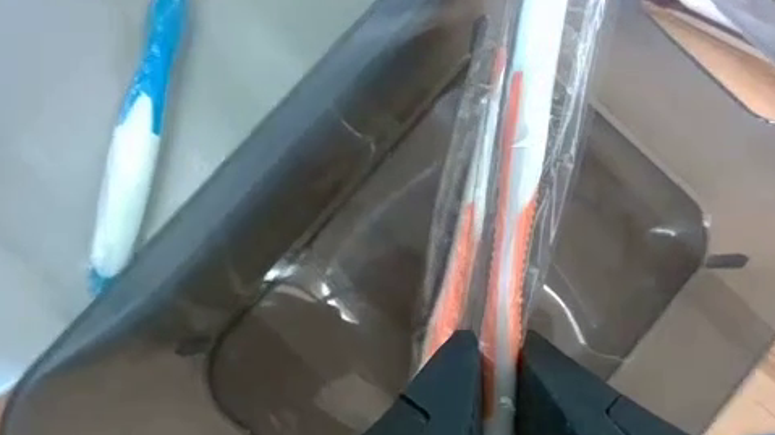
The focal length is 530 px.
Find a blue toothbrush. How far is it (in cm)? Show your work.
Location: (136, 126)
Opposite edges: (113, 132), (159, 141)
Apparent span = sqrt((159 - 113)**2 + (141 - 132)**2) = 47 px
Real span ~ 1.5 cm
Distance = focal length * real span / apparent span = 530 * 1.5 / 47 = 16.9 cm
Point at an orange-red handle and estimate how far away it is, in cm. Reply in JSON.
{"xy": [503, 223], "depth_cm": 10.2}
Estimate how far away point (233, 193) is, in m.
0.19
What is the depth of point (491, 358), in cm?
9.7
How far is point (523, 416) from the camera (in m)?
0.09
